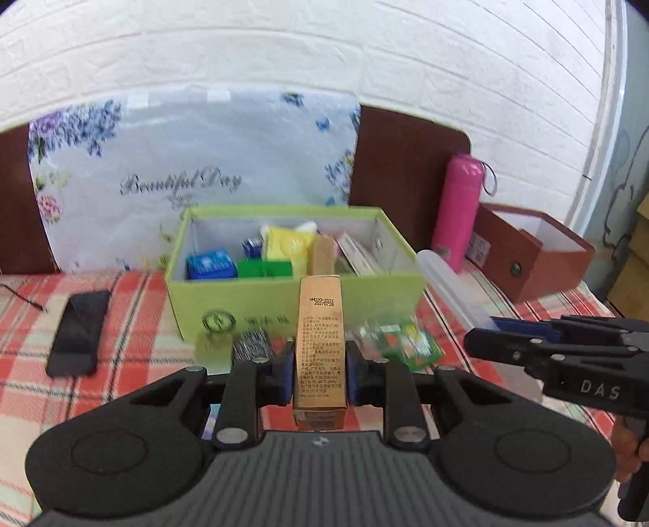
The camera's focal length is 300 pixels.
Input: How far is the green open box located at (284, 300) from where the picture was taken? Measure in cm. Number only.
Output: 29.6
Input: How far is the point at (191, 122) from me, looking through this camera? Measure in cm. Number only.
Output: 31.6
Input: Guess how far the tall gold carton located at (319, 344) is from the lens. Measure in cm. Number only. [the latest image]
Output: 13.9
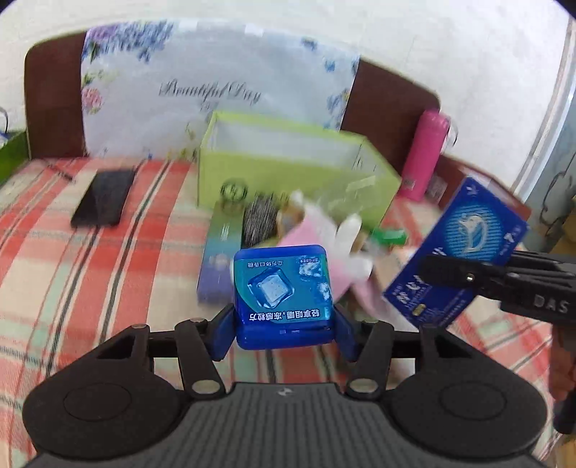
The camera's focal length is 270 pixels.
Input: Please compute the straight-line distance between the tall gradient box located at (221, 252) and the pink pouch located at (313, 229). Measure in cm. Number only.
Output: 10.2
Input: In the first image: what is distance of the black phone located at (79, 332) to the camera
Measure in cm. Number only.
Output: 27.1
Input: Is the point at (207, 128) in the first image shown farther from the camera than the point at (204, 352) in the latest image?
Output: yes
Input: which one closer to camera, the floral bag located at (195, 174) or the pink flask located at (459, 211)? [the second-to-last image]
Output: floral bag
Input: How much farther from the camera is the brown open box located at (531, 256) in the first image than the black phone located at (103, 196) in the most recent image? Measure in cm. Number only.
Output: 8.1
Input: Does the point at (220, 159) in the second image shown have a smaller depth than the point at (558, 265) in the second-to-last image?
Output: yes
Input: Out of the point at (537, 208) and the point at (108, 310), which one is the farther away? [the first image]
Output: point at (537, 208)
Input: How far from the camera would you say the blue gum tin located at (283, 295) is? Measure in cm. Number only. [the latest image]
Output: 13.3
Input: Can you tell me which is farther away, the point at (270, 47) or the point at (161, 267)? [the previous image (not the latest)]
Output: point at (161, 267)
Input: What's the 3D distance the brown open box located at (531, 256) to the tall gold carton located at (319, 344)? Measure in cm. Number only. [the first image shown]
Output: 41.9
